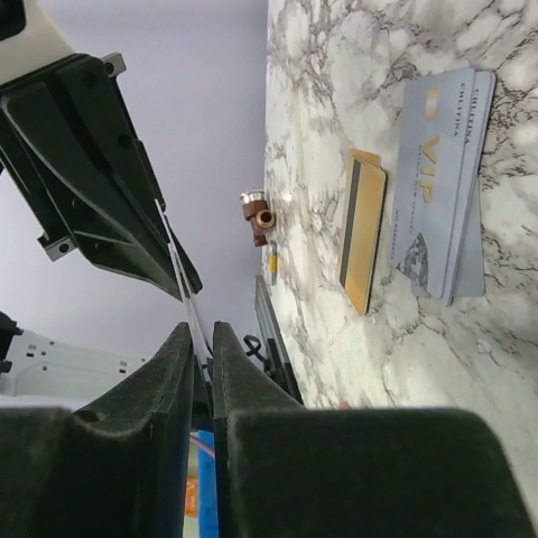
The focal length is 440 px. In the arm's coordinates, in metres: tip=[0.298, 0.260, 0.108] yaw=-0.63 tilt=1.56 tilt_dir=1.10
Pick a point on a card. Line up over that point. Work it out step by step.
Card: at (436, 107)
Spot straight below the gripper: (482, 330)
Offset right in the picture: about 0.027 m (measured in the arm's xy plane; from this camera angle, the point appears left of the landing spot)
Offset up in the picture: about 0.084 m
Picture right, in the arm's axes = (cos(yaw), sin(yaw)) = (cos(-0.63), sin(-0.63)) = (0.808, -0.589)
Picture up, in the arm's axes = (-sin(yaw), cos(yaw)) = (0.589, 0.808)
Move = offset right * picture right + offset up * picture up = 0.027 * (0.808, -0.589) + 0.084 * (0.589, 0.808) = (0.071, 0.052) m
New position = tip + move = (0.298, 0.260) + (0.071, 0.052) = (0.369, 0.312) m
Length of the move = sqrt(0.071^2 + 0.052^2) = 0.088 m
Lined up before the move (within 0.02 m)? 0.088 >= 0.02, so no
